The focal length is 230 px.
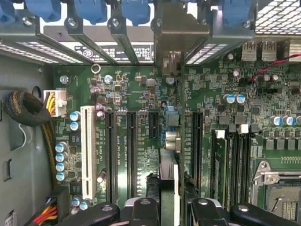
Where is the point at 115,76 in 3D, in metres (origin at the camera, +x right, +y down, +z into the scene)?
(-0.033, -0.035, 0.216)

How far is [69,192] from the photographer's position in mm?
221

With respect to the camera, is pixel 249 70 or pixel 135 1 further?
pixel 249 70

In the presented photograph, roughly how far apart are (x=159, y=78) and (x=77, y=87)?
0.078 metres

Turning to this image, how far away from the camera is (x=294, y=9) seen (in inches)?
4.83

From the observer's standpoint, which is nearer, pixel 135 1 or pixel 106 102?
pixel 135 1

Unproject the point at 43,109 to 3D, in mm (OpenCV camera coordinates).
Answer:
(-84, -3, 180)

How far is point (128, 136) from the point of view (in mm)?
219

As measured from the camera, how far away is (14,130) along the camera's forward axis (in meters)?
0.171

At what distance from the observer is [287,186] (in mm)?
220

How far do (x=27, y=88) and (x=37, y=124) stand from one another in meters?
0.038

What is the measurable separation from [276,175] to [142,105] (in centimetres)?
14.6

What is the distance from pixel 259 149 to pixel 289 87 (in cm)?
6.6

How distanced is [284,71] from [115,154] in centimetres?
17.9

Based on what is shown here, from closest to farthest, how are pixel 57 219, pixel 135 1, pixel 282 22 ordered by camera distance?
pixel 135 1 < pixel 282 22 < pixel 57 219

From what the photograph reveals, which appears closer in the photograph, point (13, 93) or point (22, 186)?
point (13, 93)

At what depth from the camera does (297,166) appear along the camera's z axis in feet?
0.718

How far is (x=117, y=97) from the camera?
21.7 cm

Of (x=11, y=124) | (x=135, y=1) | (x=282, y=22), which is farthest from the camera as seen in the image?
(x=11, y=124)

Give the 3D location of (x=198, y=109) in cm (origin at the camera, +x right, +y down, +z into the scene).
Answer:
(4.6, -0.4, 21.7)

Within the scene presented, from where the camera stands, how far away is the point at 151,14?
105 mm

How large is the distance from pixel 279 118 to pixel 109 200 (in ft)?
0.587

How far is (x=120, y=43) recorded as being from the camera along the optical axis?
0.417 feet
